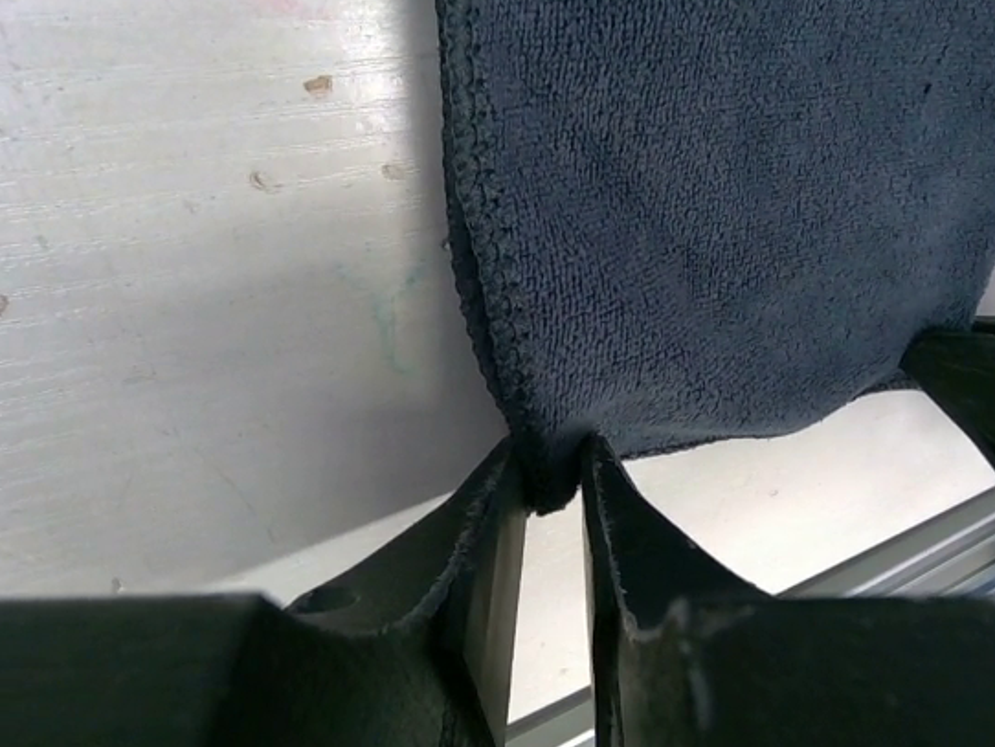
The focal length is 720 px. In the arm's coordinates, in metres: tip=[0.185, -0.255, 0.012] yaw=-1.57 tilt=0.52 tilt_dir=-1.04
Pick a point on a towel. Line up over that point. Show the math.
Towel: pixel (766, 156)
Where the gripper would land: (554, 445)
Offset right in the image ≈ 0.046 m
Offset up in the image ≈ 0.054 m
Image right, in the arm's axes = (cos(yaw), sin(yaw)) = (cos(-1.57), sin(-1.57)) = (0.001, -1.000)
Image up, in the arm's axes = (-sin(yaw), cos(yaw)) = (1.000, 0.001)
Move = offset right × image right + offset up × image up = 0.046 × (0.001, -1.000) + 0.054 × (1.000, 0.001) = (0.054, -0.046) m
Target = tip + move = (0.185, -0.255) + (0.054, -0.046) = (0.239, -0.301) m
Distance to move = √(0.054² + (-0.046)²) = 0.071 m
Already lined up (within 0.02 m)? 0.071 ≥ 0.02, so no
